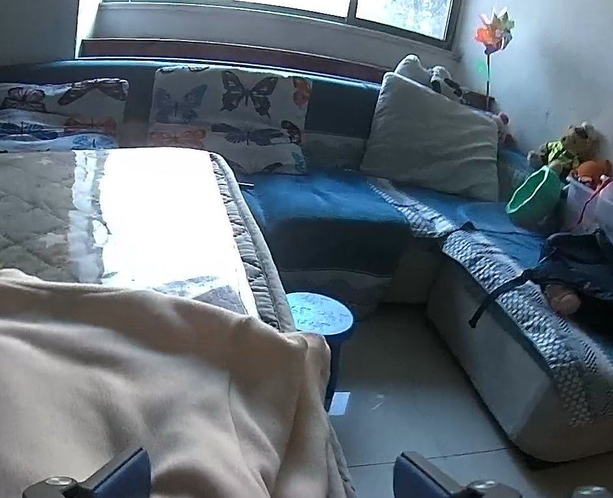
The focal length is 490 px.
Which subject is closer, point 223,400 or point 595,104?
point 223,400

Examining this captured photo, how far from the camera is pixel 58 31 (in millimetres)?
1682

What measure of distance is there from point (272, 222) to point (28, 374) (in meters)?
1.240

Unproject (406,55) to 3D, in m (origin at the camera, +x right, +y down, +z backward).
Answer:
(0.589, -1.155, -2.664)

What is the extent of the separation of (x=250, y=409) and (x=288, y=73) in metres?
1.895

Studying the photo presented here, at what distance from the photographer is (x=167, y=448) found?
13.7 cm

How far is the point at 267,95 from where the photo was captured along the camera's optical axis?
1826mm

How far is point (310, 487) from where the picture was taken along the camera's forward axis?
146 millimetres

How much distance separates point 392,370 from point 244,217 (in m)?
1.036

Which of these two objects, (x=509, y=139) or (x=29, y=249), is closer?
(x=29, y=249)

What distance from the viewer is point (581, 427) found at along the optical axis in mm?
998

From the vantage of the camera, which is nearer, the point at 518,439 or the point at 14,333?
the point at 14,333

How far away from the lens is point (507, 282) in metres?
1.200

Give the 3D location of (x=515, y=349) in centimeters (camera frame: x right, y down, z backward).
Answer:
(53.1, 23.3, -112.8)

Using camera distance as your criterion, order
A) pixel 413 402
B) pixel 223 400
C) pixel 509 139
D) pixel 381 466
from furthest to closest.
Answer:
pixel 509 139, pixel 413 402, pixel 381 466, pixel 223 400

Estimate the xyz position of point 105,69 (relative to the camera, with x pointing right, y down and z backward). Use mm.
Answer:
(-754, -730, -1692)

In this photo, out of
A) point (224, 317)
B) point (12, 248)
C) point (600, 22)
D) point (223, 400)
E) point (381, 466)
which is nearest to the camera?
point (223, 400)

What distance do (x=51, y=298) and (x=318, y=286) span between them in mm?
1299

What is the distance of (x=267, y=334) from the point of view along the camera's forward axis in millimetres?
195

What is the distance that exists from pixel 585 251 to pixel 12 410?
1.396 metres

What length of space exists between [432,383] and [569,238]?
0.576 metres

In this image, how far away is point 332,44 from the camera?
254.6cm

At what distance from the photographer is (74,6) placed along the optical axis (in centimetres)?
166.1
